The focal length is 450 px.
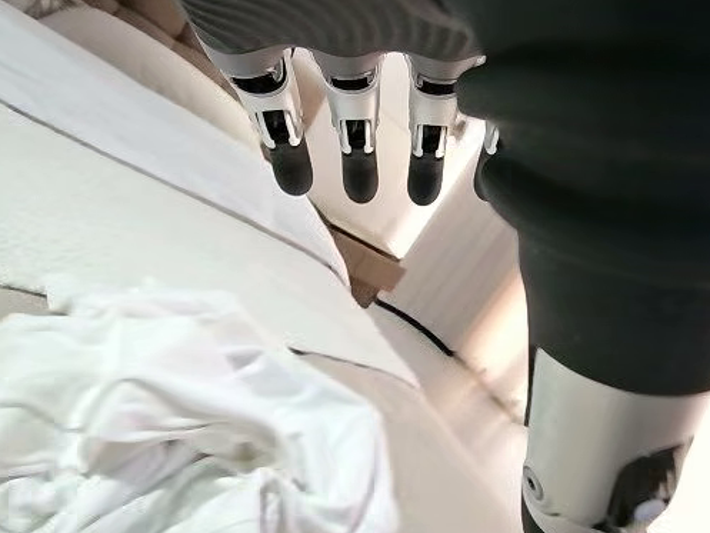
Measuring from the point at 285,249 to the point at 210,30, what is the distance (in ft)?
2.468

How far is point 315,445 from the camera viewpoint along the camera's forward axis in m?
0.295

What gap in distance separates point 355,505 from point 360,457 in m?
0.035

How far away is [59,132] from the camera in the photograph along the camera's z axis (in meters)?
0.669

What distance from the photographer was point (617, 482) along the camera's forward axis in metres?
0.066

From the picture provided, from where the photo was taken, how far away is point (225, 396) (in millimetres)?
260

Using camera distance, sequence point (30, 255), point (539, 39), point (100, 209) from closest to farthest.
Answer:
1. point (539, 39)
2. point (30, 255)
3. point (100, 209)

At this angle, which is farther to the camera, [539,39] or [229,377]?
[229,377]

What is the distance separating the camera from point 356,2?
73mm

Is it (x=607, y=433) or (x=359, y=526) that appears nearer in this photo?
(x=607, y=433)

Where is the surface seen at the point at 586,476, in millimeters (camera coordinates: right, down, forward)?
(37, 33, 68)

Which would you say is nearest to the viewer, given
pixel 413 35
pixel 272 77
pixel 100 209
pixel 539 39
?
pixel 539 39

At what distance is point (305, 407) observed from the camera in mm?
318

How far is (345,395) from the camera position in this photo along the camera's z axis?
1.147 feet

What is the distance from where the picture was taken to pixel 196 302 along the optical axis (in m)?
0.375

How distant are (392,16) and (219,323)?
300 mm

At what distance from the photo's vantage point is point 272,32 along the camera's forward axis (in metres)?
0.090

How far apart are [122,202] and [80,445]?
0.429 meters

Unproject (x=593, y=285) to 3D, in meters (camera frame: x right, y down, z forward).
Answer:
(0.032, 0.003, 0.058)

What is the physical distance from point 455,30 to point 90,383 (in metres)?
0.228

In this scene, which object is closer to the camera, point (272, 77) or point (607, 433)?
point (607, 433)

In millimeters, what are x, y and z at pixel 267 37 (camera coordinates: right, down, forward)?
(-16, -44, 92)

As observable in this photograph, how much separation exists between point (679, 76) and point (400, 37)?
4.9 centimetres
